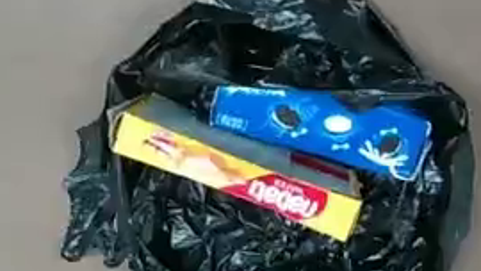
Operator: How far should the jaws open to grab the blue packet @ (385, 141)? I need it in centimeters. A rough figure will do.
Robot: The blue packet @ (385, 141): about 5 cm.
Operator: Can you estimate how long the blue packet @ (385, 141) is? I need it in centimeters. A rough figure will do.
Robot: It comes to about 18 cm.
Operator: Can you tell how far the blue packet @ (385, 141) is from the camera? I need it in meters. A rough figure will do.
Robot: 0.56 m from the camera.
